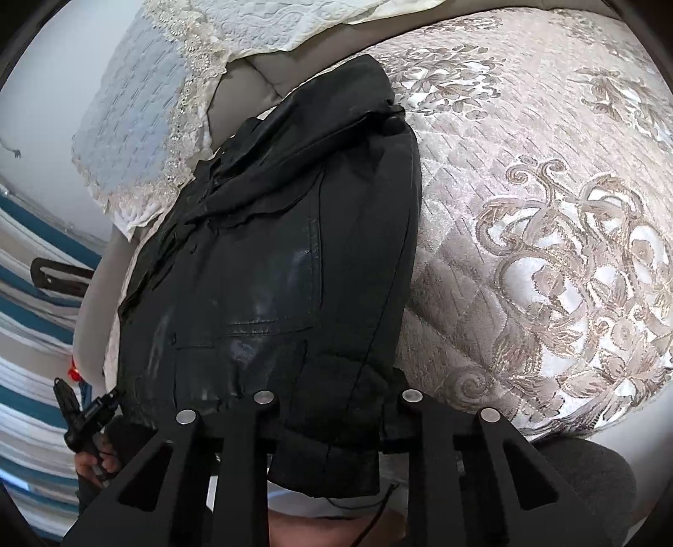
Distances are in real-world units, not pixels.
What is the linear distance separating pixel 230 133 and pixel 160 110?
20.1cm

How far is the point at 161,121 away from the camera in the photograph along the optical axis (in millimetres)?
428

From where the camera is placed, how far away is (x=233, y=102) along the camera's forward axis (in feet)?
1.493

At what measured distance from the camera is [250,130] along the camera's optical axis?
1.226ft

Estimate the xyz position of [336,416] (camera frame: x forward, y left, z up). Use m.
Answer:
(0.074, -0.001, -0.042)

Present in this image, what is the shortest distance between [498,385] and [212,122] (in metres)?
0.670

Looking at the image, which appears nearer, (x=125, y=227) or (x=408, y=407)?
(x=408, y=407)

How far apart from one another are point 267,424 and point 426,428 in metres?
0.048

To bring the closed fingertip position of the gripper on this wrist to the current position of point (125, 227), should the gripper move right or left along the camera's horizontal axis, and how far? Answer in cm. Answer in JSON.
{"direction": "left", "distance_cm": 73.8}

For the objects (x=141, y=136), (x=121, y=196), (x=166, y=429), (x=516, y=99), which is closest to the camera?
(x=166, y=429)

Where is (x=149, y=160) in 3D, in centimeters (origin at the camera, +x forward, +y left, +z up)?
(50.3, 49.6, 32.9)

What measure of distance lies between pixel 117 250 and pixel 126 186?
0.264 m

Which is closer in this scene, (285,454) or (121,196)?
(285,454)

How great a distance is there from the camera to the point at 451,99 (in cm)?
15.2

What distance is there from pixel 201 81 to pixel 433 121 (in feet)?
1.774

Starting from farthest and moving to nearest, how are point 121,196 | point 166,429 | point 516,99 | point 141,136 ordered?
1. point 121,196
2. point 141,136
3. point 516,99
4. point 166,429

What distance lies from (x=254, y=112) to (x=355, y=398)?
25.17 inches

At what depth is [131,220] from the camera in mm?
649

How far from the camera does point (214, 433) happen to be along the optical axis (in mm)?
63

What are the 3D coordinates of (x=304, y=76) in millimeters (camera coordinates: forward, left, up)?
(418, 63, 439)

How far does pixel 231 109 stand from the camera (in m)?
0.466

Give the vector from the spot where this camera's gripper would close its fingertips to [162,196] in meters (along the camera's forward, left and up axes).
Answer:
(0.459, 0.488, 0.284)

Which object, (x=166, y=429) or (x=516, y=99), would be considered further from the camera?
(x=516, y=99)

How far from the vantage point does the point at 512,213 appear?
90 millimetres

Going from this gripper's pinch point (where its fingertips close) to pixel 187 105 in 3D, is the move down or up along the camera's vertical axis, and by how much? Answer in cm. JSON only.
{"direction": "up", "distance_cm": 44.1}

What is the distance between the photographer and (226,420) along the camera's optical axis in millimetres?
68

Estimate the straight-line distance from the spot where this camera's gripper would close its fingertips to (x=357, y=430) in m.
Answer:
0.060
